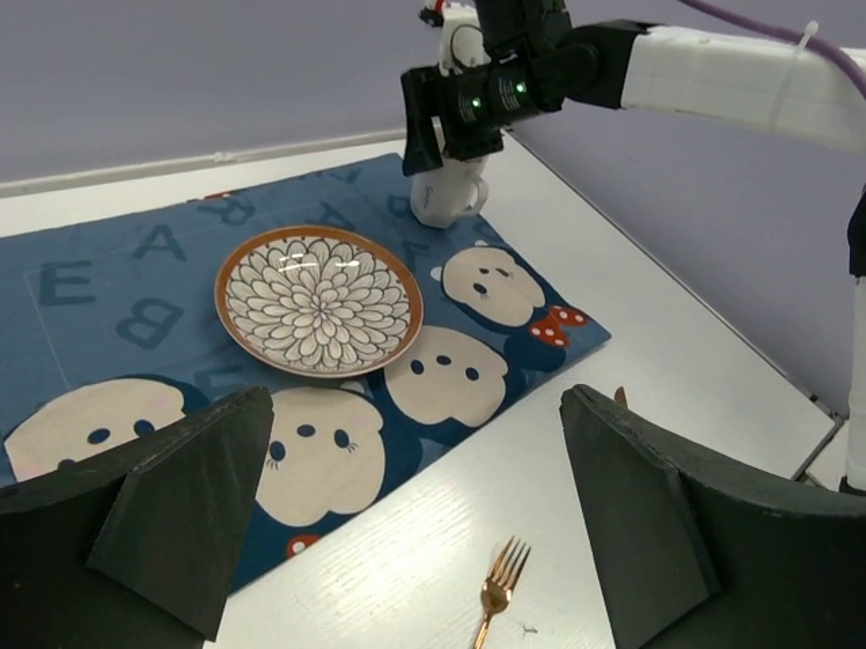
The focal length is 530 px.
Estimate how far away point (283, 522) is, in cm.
41.5
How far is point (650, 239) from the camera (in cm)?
87.0
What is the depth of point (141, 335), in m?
0.483
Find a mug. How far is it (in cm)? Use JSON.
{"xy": [440, 199], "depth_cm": 65.9}
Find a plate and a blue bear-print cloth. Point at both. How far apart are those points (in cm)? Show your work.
Plate: at (314, 298), depth: about 56.1 cm
Blue bear-print cloth: at (106, 298), depth: about 49.8 cm
Gap in the image plane: about 18.4 cm
Depth gap = 56.1 - 49.8 = 6.3 cm
Straight-line distance = sqrt(gap in the image plane^2 + depth gap^2) = sqrt(18.4^2 + 6.3^2) = 19.4 cm
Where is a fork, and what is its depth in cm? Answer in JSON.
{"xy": [497, 591], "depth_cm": 42.6}
